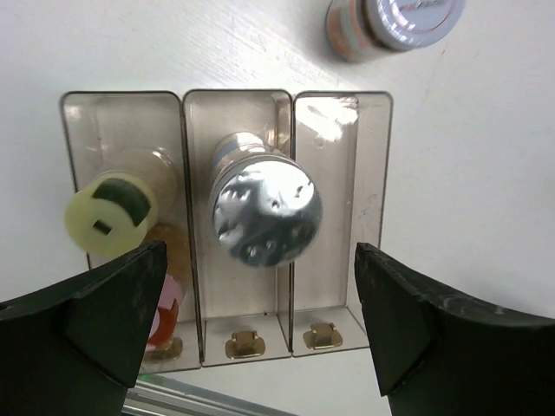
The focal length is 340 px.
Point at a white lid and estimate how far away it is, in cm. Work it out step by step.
Location: (408, 25)
Edges: (371, 25), (453, 25)
Size in the image = 453 - 371 = 82 px
Real size ≈ 5.2 cm
Depth = focal length · real size / size in the image = 340 · 5.2 / 82 = 21.6 cm
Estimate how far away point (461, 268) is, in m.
0.390
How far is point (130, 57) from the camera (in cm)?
27.3
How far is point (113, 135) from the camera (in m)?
0.287
